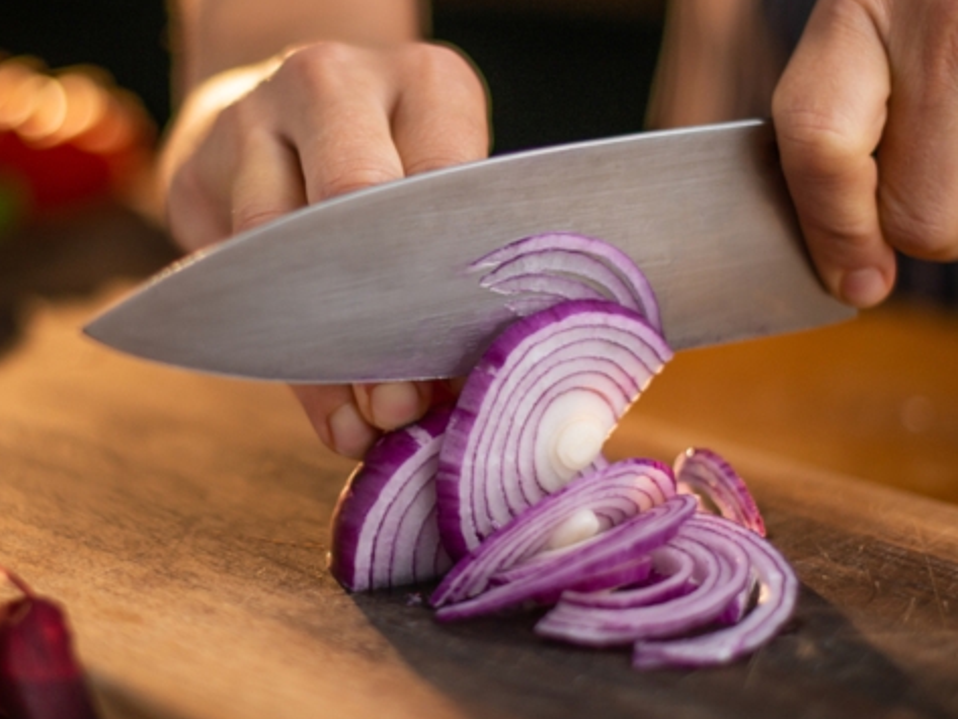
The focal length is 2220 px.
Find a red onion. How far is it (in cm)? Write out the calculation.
Location: (539, 412)
Opposite edges: (440, 533), (628, 310)
Apparent span = sqrt((628 - 440)**2 + (533 - 310)**2) = 292 px
Real span ~ 7.3 cm
Distance from the camera = focal length * real span / apparent span = 2220 * 7.3 / 292 = 55.5 cm
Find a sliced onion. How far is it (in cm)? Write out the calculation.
Location: (553, 519)
Opposite edges: (432, 596), (667, 468)
Apparent span = sqrt((667 - 432)**2 + (596 - 468)**2) = 268 px
Real span ~ 6.7 cm
Distance from the camera = focal length * real span / apparent span = 2220 * 6.7 / 268 = 55.5 cm
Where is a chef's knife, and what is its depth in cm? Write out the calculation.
Location: (464, 213)
Opposite edges: (88, 329), (792, 213)
Apparent span = sqrt((792 - 88)**2 + (329 - 213)**2) = 713 px
Real span ~ 18.5 cm
Distance from the camera = focal length * real span / apparent span = 2220 * 18.5 / 713 = 57.6 cm
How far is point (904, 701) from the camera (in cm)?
51.1
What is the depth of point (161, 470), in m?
0.64
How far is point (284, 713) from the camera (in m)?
0.50
